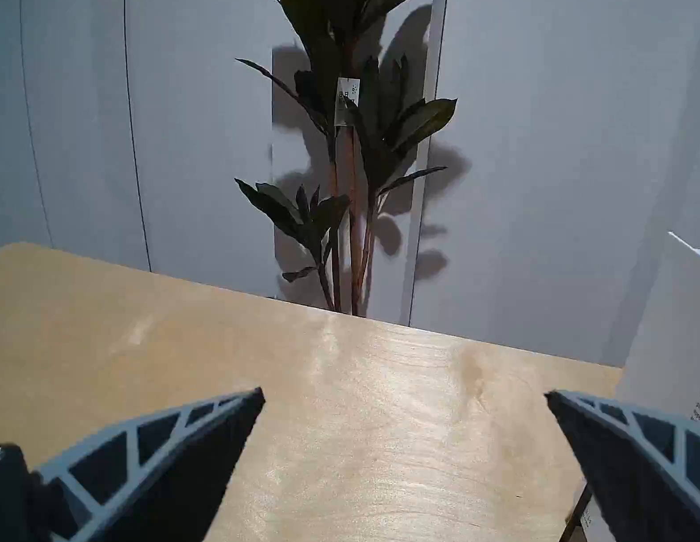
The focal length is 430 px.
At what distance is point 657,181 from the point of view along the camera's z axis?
1224mm

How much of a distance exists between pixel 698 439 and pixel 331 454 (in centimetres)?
36.0

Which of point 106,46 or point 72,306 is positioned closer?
point 72,306

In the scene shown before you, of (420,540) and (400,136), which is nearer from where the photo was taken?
(420,540)

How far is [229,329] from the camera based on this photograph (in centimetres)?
56.5

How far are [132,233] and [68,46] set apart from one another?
32.38 inches

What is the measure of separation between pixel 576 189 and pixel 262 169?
3.839ft

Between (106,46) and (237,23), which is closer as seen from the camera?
(237,23)

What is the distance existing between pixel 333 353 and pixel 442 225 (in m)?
1.137

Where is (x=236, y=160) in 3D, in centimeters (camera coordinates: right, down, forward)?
(-45.8, -43.9, 175.1)

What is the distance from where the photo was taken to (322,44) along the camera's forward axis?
1034mm

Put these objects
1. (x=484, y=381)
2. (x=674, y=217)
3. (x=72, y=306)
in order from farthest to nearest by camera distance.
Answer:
1. (x=674, y=217)
2. (x=72, y=306)
3. (x=484, y=381)

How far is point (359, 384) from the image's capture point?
0.474 metres

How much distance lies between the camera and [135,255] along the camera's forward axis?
6.778ft

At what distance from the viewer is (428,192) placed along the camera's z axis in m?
1.540

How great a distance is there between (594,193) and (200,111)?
4.941 ft

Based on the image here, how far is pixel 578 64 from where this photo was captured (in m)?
1.197

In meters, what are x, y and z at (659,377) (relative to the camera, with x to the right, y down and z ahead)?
(0.165, 0.058, 0.203)

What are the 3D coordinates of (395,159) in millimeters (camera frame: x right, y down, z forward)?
(126, -328, 1252)

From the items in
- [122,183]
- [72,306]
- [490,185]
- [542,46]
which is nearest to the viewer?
[72,306]

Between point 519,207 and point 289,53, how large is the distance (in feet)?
2.993

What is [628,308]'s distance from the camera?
1362 millimetres

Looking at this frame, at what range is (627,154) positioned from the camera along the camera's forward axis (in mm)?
1235
